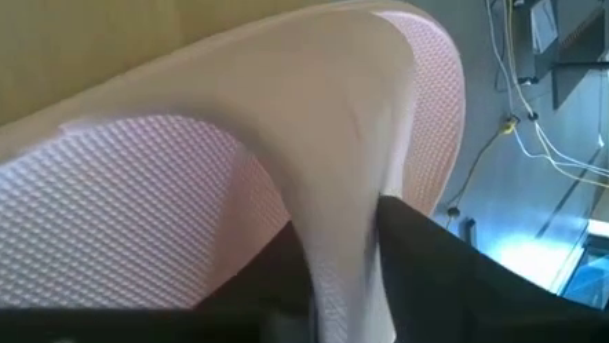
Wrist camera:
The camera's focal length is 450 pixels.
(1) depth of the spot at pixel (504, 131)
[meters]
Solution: 2.818 meters
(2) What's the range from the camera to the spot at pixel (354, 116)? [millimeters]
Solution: 111 millimeters
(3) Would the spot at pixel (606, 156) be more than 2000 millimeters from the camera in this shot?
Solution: yes
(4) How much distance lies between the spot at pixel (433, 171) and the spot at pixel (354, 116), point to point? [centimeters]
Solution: 7.2 centimeters
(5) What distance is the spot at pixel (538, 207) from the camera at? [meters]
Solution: 3.424 meters
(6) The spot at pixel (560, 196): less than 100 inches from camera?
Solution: no
